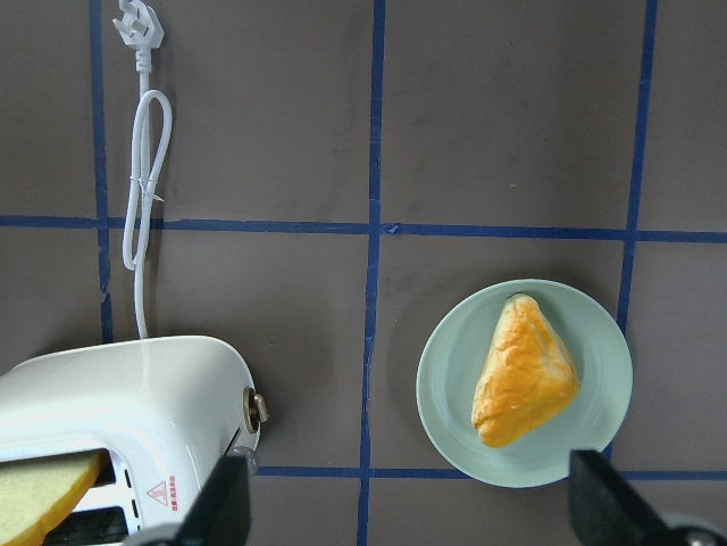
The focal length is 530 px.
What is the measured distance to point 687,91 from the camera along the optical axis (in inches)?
18.45

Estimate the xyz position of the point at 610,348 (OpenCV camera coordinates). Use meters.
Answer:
(0.223, 0.073, 0.486)

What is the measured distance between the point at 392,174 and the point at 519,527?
37.4 cm

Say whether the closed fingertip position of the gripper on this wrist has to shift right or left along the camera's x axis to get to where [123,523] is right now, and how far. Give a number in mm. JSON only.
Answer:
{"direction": "left", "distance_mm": 182}

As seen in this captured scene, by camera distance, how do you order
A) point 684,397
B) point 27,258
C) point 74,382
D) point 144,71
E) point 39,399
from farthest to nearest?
point 684,397 → point 27,258 → point 144,71 → point 74,382 → point 39,399

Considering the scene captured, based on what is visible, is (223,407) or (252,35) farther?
(252,35)

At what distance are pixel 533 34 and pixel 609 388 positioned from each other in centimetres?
33.0

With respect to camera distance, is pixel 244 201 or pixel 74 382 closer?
pixel 74 382

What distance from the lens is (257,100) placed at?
462 millimetres

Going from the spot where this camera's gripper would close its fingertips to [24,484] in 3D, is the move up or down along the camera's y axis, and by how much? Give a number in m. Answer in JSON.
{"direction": "down", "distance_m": 0.076}

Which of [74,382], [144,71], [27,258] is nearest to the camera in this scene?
[74,382]

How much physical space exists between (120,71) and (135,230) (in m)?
0.14

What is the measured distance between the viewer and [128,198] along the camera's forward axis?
46.9 centimetres

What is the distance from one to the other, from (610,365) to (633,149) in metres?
0.20

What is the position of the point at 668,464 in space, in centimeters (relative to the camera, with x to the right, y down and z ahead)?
(29.9, 19.5, 52.3)

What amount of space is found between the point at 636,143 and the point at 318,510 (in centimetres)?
46.1

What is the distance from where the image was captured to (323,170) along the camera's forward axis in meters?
0.47

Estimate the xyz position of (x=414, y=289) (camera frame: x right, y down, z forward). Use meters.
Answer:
(0.041, 0.019, 0.491)

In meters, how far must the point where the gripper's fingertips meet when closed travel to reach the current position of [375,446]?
0.37

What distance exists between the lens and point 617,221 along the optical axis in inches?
19.11

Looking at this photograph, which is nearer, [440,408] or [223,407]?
[223,407]

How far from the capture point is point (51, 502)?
31.2 centimetres

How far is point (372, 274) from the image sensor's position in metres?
0.49

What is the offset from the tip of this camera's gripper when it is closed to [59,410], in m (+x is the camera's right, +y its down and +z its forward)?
(-0.216, 0.033, 0.186)

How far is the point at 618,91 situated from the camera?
46.7 cm

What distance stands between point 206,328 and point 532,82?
371mm

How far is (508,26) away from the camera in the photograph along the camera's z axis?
0.46 meters
